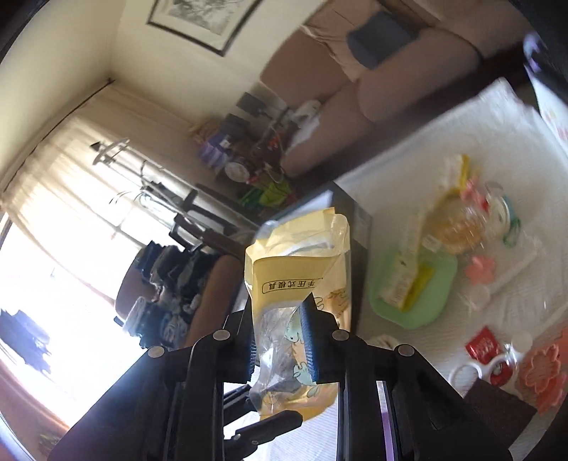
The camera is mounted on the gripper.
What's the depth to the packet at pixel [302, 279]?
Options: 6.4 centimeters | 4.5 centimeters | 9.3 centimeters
9.3 centimeters
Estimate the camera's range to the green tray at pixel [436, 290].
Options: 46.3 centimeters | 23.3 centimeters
23.3 centimeters
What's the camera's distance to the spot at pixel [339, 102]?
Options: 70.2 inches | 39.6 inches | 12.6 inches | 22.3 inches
39.6 inches
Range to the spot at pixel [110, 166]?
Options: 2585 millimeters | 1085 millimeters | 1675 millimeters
1085 millimeters
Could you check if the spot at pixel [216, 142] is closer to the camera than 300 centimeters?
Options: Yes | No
Yes
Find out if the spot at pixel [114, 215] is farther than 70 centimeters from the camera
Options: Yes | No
Yes
